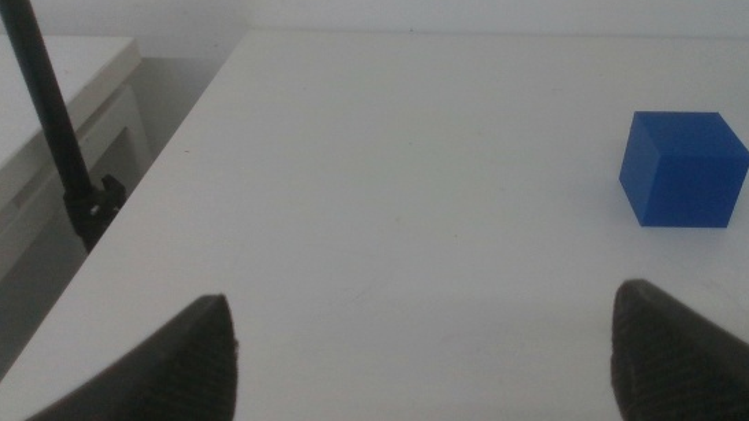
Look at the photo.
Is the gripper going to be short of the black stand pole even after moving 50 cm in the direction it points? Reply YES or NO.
NO
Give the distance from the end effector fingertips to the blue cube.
26.0 cm
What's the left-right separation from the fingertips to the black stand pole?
23.6 cm to the left
